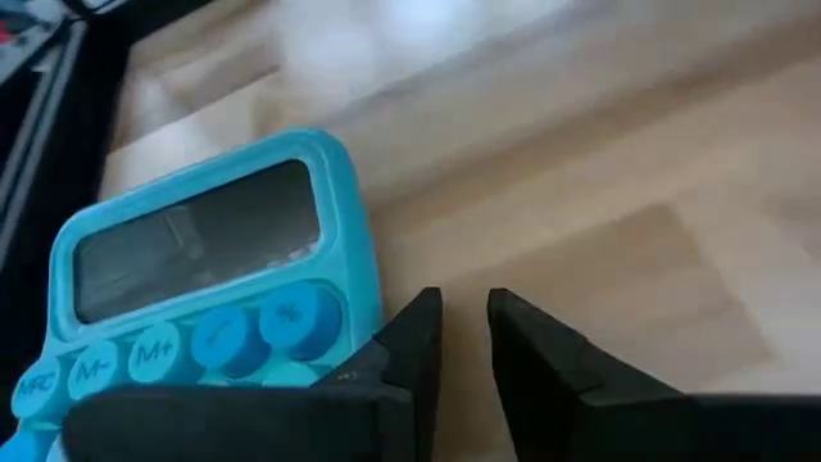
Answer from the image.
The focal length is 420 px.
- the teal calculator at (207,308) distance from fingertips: 6.4 centimetres.
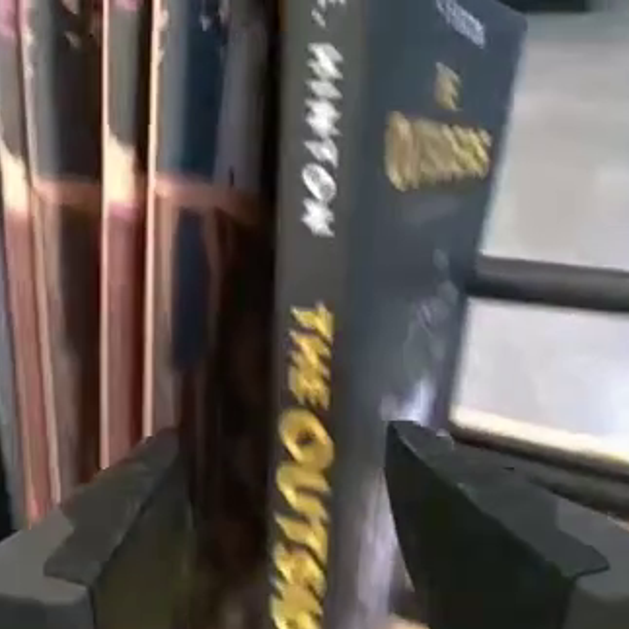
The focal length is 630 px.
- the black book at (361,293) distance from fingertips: 3.1 centimetres.
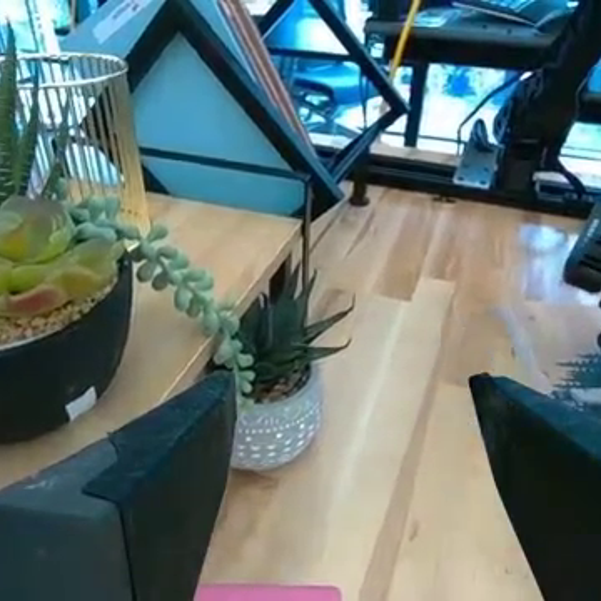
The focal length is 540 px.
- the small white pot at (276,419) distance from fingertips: 26.0 centimetres.
